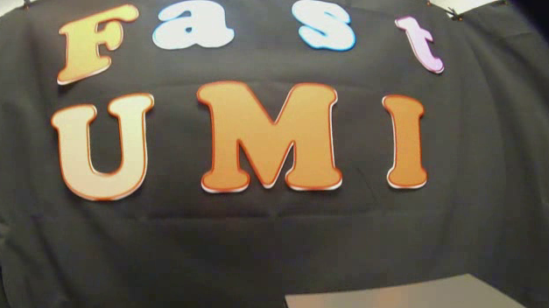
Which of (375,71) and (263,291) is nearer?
(263,291)

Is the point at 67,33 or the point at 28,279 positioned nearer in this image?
the point at 28,279

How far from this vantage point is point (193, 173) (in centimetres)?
68.6

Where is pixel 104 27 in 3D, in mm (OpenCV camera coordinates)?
(-482, -514, 707)

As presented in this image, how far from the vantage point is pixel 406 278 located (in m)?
0.761

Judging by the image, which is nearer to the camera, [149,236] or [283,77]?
[149,236]

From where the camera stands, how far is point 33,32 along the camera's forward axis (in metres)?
0.652

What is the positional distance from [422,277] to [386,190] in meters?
0.377

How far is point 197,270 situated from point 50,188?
0.523m

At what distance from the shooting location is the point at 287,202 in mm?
721

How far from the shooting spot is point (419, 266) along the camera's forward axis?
0.772 m

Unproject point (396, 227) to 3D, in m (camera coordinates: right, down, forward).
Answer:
(0.381, 0.220, 0.770)

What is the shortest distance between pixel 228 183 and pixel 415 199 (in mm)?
576

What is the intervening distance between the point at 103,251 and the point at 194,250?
274mm

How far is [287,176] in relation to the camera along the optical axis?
723 millimetres

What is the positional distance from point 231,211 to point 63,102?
617 mm

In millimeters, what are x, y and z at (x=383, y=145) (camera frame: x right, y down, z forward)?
(325, -44, 788)

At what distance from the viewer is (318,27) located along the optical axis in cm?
81.3

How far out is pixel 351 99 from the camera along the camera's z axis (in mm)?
787

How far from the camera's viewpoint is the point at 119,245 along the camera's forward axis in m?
0.646

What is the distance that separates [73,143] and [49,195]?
20.3 cm
